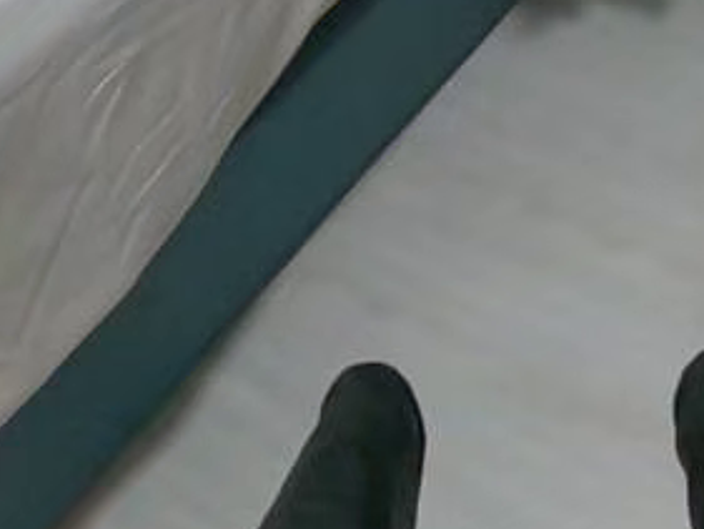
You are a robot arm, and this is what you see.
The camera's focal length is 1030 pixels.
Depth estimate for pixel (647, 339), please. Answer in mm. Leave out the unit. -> 921
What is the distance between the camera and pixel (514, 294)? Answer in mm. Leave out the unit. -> 978
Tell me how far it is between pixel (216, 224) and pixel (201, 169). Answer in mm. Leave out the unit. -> 80
